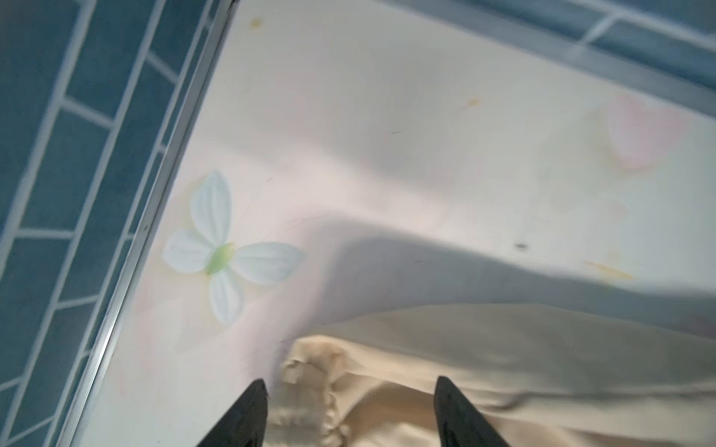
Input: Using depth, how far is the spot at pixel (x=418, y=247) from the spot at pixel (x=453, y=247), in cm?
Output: 2.6
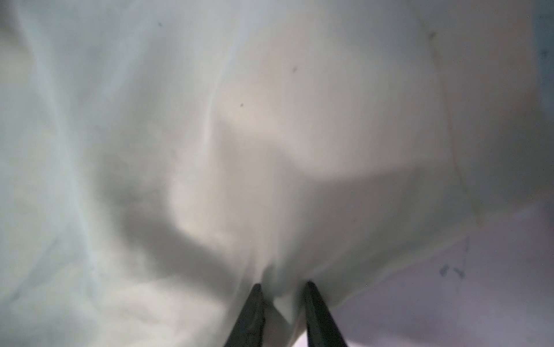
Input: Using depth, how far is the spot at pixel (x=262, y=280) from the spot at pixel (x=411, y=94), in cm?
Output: 10.1
